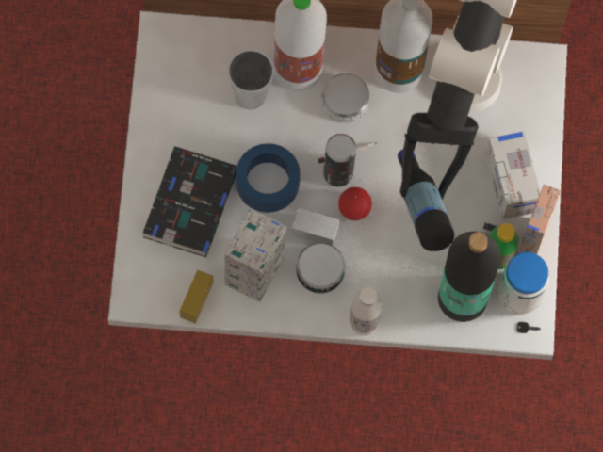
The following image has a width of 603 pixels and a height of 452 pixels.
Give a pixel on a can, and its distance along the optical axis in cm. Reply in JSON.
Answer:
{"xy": [339, 160], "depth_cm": 446.4}

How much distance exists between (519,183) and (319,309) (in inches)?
16.24

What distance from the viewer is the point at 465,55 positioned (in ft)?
13.852

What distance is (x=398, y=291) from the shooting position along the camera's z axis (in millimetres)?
4527

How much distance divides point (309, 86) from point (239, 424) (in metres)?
0.884

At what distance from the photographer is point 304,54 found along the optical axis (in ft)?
14.714

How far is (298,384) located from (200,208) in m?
0.808

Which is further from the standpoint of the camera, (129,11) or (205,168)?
(129,11)

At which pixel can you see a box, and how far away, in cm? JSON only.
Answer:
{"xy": [513, 174], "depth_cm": 451.8}

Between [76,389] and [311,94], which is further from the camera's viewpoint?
[76,389]

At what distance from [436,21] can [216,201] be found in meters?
0.649

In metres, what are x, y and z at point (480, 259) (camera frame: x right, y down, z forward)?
(0.294, 0.055, 4.259)

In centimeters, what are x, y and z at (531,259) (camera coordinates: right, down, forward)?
(39.4, 5.7, 442.3)

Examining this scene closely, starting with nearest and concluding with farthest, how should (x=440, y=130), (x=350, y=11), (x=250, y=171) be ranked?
(x=440, y=130)
(x=250, y=171)
(x=350, y=11)

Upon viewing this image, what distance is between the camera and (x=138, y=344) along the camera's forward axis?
5.267m

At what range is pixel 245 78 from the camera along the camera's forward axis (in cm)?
463.5

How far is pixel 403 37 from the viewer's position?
14.513 ft

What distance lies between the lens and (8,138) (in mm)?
5406

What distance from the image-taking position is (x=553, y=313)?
4521mm
